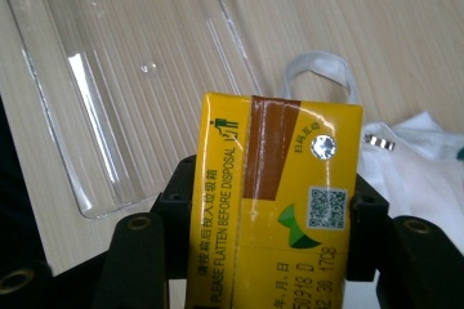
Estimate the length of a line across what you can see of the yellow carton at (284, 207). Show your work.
True size ≈ 4.1 cm
Edge pixels: (192, 200), (348, 213)
Size in pixels = sqrt((348 - 192)^2 + (213 - 200)^2) = 157 px
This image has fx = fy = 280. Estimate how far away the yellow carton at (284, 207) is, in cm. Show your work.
Depth = focal length * true size / size in pixels = 280 * 4.1 / 157 = 7.3 cm
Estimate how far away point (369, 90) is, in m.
0.305
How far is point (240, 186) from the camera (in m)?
0.073
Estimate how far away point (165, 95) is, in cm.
28.5
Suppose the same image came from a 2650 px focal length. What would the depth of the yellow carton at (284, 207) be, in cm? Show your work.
Depth = focal length * true size / size in pixels = 2650 * 4.1 / 157 = 69.2 cm
